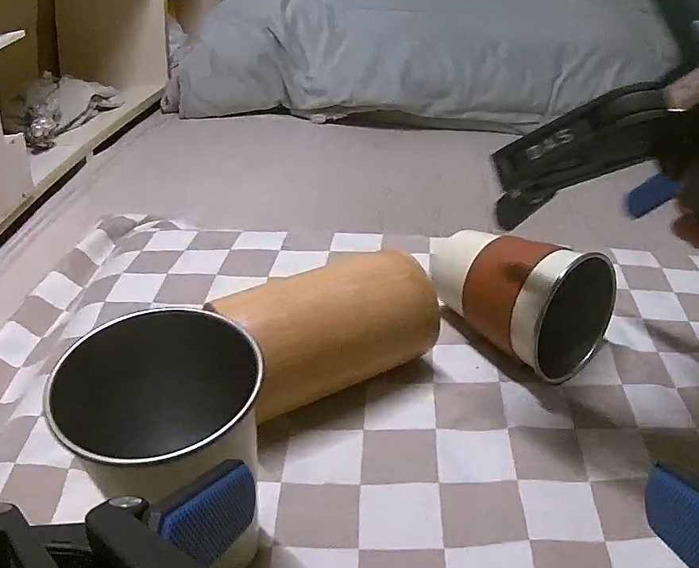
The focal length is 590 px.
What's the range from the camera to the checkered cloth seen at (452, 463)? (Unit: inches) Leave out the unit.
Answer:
11.4
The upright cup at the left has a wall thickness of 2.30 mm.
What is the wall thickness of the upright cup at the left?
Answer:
Its wall thickness is 2.30 mm.
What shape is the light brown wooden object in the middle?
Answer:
It is a cylinder.
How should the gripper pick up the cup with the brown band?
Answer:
Close the jaws gently around its sides, since it is lying down and could roll.
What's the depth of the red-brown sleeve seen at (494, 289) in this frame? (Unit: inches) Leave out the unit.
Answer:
13.3
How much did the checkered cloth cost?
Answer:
I can't tell the price of the cloth from the photo.
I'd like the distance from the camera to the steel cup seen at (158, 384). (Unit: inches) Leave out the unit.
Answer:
9.3
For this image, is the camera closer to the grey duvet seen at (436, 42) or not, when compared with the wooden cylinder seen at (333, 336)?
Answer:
no
